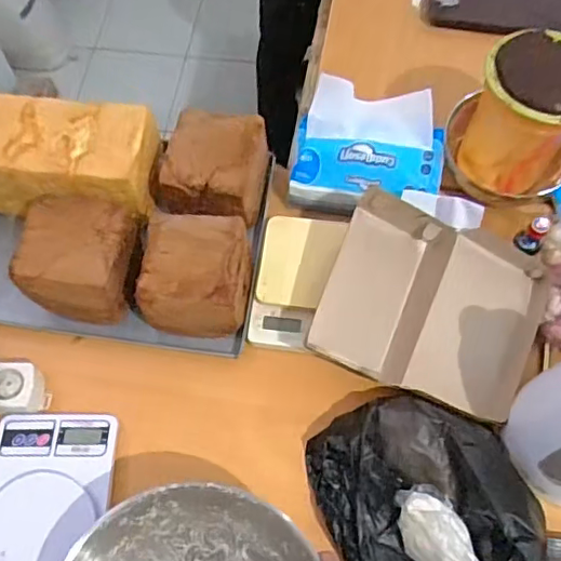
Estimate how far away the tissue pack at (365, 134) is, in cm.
74.6
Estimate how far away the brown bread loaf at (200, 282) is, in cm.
69.1
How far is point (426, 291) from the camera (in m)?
0.663
